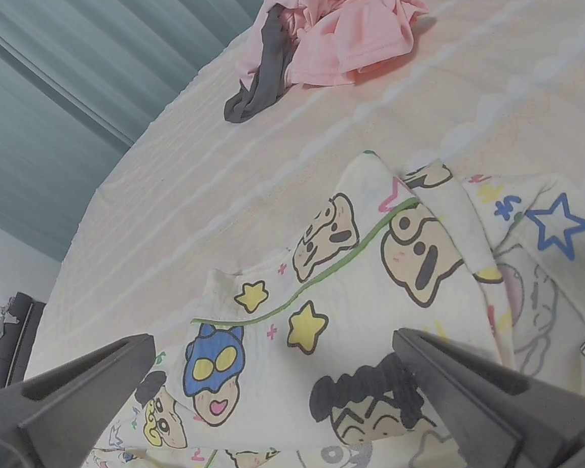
At what distance from the camera does the spot at pixel column 152, row 50 appear? A rough figure will do. Don't use digits.
one hundred five centimetres
What's the depth of the spot at pixel column 475, row 192 in this frame? A rough figure will do. Don't use digits.
ten centimetres
What's the depth to the spot at pixel column 314, row 21? A rough figure will do. Don't use digits.
twenty-six centimetres
does the spot at pixel column 135, row 370 sit closer to the lens than the spot at pixel column 87, row 191 does
Yes or no?
yes
Estimate depth: the spot at pixel column 148, row 222. A rough figure will do. Don't use digits.
thirty-seven centimetres
Along the viewing direction, how far away is the spot at pixel column 96, row 76? A rough figure will do. Don't use digits.
one hundred four centimetres
